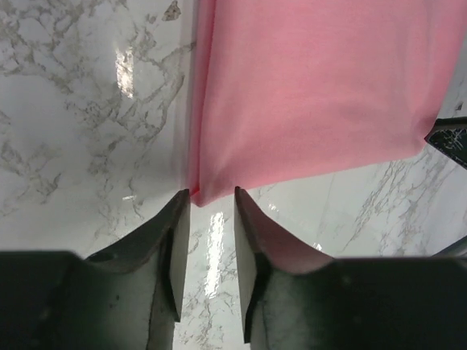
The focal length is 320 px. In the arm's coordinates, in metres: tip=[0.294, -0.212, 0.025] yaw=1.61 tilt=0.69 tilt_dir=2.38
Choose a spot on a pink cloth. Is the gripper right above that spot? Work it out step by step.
Pink cloth: at (324, 62)
Going straight down, the gripper lands at: (199, 187)
Error right in the image ≈ 0.073 m
Error up in the image ≈ 0.056 m
Image right, in the arm's axes = (cos(yaw), sin(yaw)) = (cos(1.61), sin(1.61)) = (-0.039, 0.999)
Image up, in the arm's axes = (-sin(yaw), cos(yaw)) = (-0.999, -0.039)
Move = error right * image right + error up * image up = 0.073 * (-0.039, 0.999) + 0.056 * (-0.999, -0.039) = (-0.059, 0.071) m
Goal = tip + move = (0.294, -0.212) + (-0.059, 0.071) = (0.235, -0.141) m
Length of the move = sqrt((-0.059)^2 + 0.071^2) = 0.092 m
Lined up (within 0.02 m)? 0.092 >= 0.02, so no
